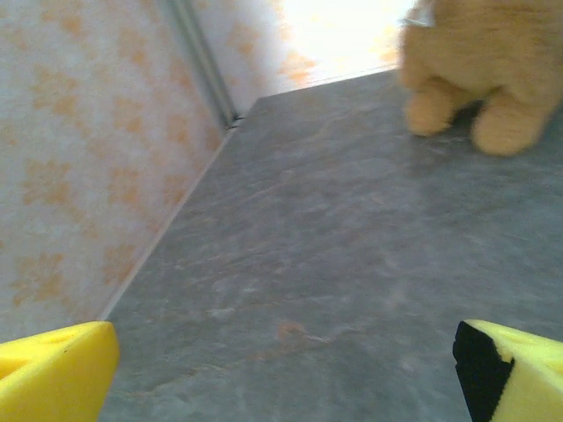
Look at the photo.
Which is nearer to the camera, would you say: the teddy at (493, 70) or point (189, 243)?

The teddy at (493, 70).

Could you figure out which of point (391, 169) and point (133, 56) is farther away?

Point (133, 56).

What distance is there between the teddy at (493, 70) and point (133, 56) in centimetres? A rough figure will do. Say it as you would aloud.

Forty-one centimetres.

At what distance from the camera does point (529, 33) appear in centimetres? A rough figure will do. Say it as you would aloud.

Twenty-four centimetres.

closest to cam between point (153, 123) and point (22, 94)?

Point (22, 94).

